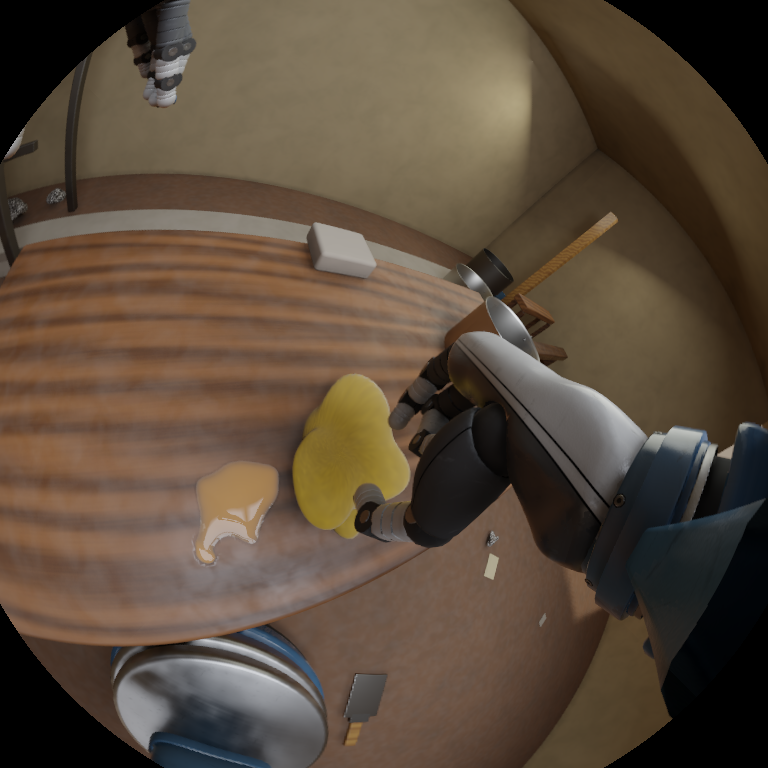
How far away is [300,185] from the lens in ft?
5.442

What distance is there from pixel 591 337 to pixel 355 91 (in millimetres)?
3050

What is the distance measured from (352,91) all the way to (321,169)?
2.311 ft

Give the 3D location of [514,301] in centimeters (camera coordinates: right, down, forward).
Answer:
(102.6, -64.8, 185.6)

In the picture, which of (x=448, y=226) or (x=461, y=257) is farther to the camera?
(x=461, y=257)

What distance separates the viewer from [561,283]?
7.794 feet

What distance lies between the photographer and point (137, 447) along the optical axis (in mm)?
182

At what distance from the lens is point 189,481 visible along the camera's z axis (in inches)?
8.02

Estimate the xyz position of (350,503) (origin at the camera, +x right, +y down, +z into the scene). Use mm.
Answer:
(-35, 126, 262)

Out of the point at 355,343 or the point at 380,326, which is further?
the point at 380,326

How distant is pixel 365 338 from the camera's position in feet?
1.420

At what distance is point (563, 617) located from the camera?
3.837 feet

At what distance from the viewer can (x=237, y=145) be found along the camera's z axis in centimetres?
112.0

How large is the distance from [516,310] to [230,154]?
10.740 ft

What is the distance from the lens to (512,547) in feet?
4.001

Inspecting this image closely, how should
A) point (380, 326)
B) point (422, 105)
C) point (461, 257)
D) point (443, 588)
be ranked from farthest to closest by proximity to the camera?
point (461, 257)
point (422, 105)
point (443, 588)
point (380, 326)

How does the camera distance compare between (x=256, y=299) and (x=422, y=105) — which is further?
(x=422, y=105)

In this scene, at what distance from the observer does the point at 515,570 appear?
3.772ft

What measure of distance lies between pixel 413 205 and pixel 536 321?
1706mm

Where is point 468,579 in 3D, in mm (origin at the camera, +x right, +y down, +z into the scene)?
(398, 920, 976)

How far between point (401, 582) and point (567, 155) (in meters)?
3.981

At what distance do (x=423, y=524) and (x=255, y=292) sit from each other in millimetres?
375

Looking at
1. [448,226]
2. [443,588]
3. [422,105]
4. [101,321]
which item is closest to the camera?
[101,321]
